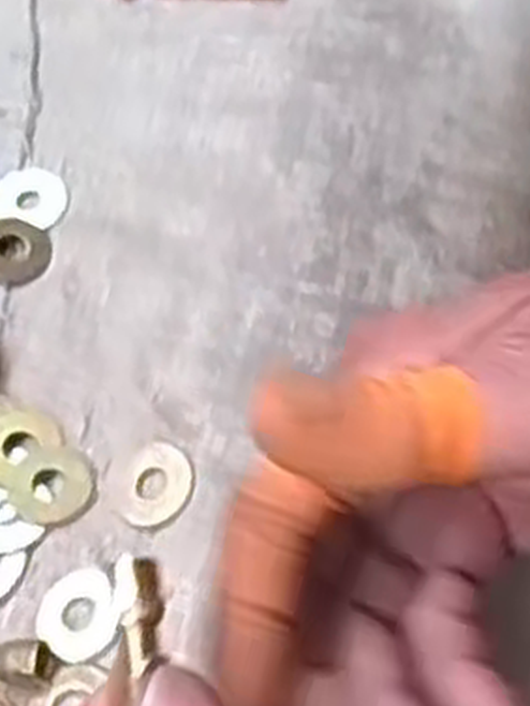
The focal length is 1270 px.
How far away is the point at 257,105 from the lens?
39.3 cm

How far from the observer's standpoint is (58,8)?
0.428 metres

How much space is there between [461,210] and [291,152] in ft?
0.180

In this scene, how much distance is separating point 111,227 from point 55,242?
17mm

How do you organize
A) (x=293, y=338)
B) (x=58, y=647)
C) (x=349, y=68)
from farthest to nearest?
1. (x=349, y=68)
2. (x=293, y=338)
3. (x=58, y=647)

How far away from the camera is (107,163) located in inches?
15.40

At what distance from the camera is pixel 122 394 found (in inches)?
13.75

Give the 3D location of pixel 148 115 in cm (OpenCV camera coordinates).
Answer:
(-3.7, -7.5, 40.0)

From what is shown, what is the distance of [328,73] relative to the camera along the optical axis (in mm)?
394

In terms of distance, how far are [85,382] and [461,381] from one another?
14.0cm

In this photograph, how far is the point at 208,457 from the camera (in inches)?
13.28

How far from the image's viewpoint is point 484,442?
0.236 m

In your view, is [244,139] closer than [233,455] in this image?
No

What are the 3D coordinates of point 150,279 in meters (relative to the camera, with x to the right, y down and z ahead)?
(-0.032, -0.021, 0.367)

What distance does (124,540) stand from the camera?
1.084 ft

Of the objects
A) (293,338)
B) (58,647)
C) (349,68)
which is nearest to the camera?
(58,647)

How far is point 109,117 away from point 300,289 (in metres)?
0.092

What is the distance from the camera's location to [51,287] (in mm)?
370

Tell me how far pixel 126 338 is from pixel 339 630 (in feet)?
0.385

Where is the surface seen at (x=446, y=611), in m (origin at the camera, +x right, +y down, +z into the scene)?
(0.040, 0.056, 0.284)

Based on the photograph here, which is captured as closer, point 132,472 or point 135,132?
point 132,472

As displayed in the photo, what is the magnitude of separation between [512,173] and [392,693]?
0.580ft

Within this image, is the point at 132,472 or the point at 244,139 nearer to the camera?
the point at 132,472
